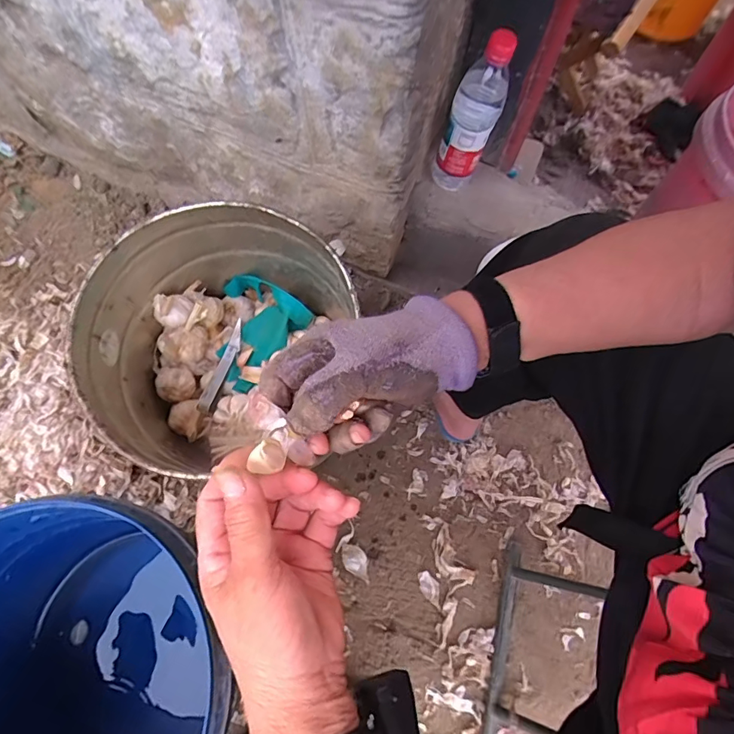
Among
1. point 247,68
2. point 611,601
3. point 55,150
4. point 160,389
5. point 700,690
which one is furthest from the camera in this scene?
point 55,150

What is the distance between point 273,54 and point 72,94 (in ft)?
1.43

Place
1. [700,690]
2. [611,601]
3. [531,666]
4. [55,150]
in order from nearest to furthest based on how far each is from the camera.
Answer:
[700,690] < [611,601] < [531,666] < [55,150]

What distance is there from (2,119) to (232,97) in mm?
677

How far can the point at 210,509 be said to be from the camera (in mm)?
276

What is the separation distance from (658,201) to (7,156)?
4.377 ft

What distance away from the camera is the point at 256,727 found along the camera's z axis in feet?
0.73

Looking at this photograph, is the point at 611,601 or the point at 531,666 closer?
the point at 611,601

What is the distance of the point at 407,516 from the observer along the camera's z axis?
2.520 ft

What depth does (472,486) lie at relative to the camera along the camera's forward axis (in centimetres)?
79.2

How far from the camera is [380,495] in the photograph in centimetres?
78.0

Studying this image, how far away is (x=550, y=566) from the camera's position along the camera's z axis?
74.7 cm

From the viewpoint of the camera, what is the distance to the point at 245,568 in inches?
9.36

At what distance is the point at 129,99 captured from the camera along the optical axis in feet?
2.30

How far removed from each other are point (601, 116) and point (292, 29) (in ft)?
2.89

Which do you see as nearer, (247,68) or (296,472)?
(296,472)

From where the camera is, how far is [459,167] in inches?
26.55

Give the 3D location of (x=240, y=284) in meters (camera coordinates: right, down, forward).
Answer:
(-0.183, -0.120, 0.663)

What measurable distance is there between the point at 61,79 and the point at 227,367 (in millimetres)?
562

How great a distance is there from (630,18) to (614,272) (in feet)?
2.95

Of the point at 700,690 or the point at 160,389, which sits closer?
the point at 700,690

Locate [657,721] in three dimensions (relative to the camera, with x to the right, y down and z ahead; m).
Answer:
(0.151, 0.185, 0.239)

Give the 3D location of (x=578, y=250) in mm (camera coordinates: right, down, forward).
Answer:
(148, -82, 321)
